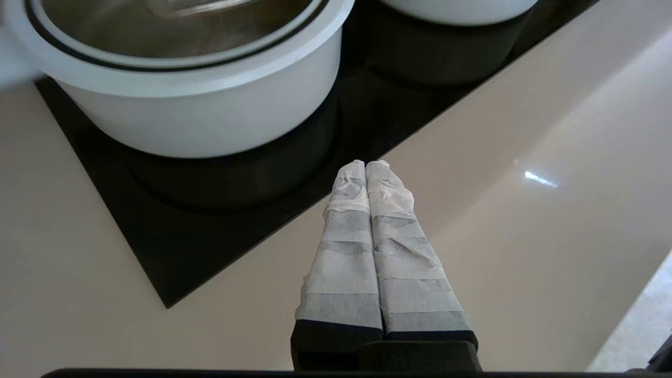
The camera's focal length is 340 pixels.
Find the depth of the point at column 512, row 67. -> Roughly 47.1 centimeters
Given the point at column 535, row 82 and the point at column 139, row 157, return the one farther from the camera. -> The point at column 535, row 82
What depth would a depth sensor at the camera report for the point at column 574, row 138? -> Roughly 41.1 centimeters
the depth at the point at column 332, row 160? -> Roughly 38.4 centimeters
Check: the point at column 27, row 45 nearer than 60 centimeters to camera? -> Yes
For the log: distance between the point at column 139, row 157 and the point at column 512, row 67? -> Roughly 49.1 centimeters
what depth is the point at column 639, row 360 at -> Roughly 29.3 centimeters
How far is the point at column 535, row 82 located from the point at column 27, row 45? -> Roughly 55.5 centimeters
